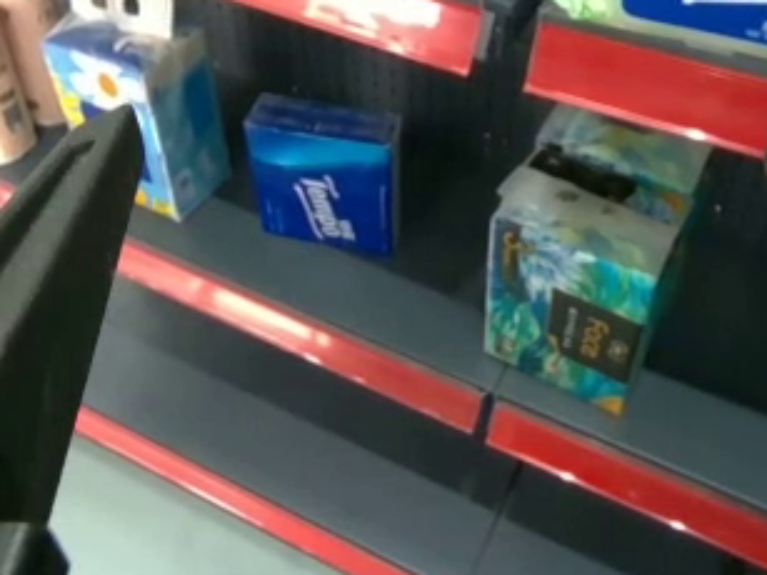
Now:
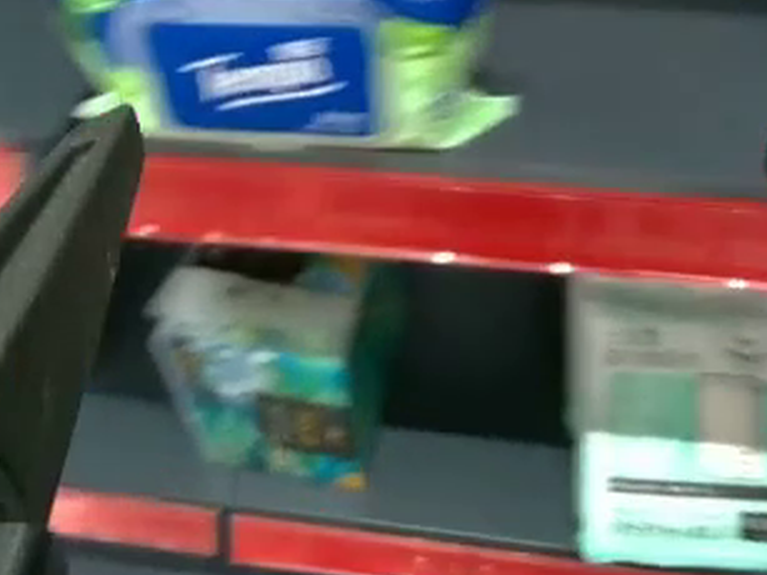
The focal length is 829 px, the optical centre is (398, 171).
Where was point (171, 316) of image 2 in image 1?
[510, 201]
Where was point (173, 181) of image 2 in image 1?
[603, 62]
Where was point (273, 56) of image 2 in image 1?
out of view
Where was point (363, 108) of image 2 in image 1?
out of view
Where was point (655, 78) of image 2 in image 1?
out of view
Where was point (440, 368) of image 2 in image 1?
[709, 333]
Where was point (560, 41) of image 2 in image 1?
out of view
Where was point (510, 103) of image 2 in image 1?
out of view
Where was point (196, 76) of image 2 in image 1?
out of view
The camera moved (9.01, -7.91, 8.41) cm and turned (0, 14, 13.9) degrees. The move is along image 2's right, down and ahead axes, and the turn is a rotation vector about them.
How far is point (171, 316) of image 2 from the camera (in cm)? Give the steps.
Same point in image 1: (510, 201)
Lens distortion: small
Without the rotation = (510, 201) rotated by (0, -14, -13.9) degrees = (312, 198)
Disparity in x = 312 - 171 = 141 px
Pixels from centre = 312 - 398 = -86 px
Depth = (focal length × move right - pixels from centre × move ahead) / disparity = (829 × 9.01 - (-86) × 8.41) / 141 = (7469.29 - (-723.26)) / 141 = 8192.55 / 141 = 58.1 cm
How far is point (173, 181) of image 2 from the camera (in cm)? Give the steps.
Same point in image 1: (603, 62)
Lens distortion: small
Without the rotation = (603, 62) rotated by (0, -14, -13.9) degrees = (367, 44)
Disparity in x = 367 - 173 = 194 px
Pixels from centre = 367 - 398 = -31 px
Depth = (focal length × move right - pixels from centre × move ahead) / disparity = (829 × 9.01 - (-31) × 8.41) / 194 = (7469.29 - (-260.71)) / 194 = 7730 / 194 = 39.8 cm
